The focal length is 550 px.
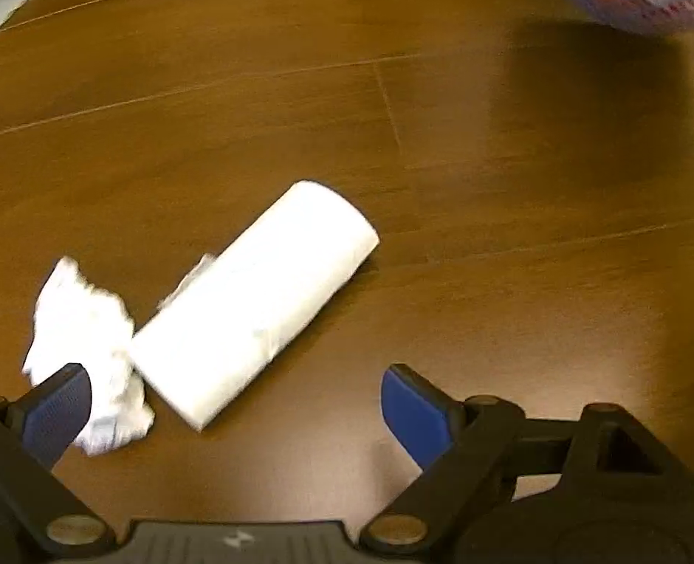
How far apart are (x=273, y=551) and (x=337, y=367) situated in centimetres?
15.5

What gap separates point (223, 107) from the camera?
292mm

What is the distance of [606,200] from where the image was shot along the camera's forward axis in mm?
248

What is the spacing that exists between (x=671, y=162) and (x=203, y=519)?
0.282m

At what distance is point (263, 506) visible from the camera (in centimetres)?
19.2

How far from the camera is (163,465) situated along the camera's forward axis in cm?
20.0

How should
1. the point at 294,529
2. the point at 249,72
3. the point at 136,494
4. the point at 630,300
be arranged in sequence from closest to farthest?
the point at 294,529, the point at 136,494, the point at 630,300, the point at 249,72

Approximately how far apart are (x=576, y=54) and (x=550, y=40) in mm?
19

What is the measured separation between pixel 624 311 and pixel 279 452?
0.156 m

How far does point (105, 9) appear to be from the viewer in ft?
1.177

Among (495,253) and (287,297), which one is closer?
(287,297)

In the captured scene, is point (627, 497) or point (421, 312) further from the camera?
point (421, 312)

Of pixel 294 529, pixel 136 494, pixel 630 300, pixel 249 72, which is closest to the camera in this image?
pixel 294 529

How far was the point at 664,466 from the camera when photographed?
0.079 metres

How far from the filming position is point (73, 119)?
0.977 ft

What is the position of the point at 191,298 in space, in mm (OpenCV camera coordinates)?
(-58, 6, 204)

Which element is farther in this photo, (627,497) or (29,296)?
(29,296)

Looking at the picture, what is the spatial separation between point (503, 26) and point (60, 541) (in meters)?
0.346

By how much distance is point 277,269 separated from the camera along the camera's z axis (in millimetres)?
207

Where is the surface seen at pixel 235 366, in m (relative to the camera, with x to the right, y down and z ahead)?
(-0.040, 0.030, 0.195)

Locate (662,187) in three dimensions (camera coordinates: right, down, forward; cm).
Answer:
(16.5, -4.6, 25.0)

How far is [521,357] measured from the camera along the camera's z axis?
0.709ft
